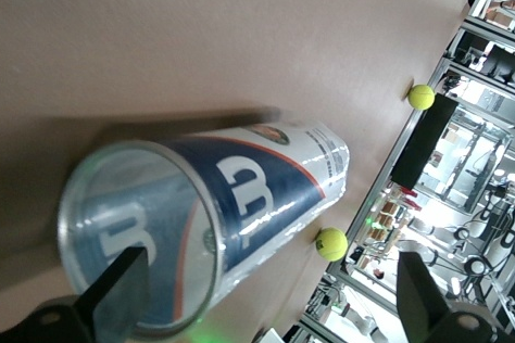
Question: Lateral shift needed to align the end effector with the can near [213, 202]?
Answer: From here, 22mm left.

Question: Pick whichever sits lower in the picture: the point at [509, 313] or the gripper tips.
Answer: The point at [509, 313] is lower in the picture.

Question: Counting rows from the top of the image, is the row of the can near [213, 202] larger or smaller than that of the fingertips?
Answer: The row number is smaller for the can near [213, 202].

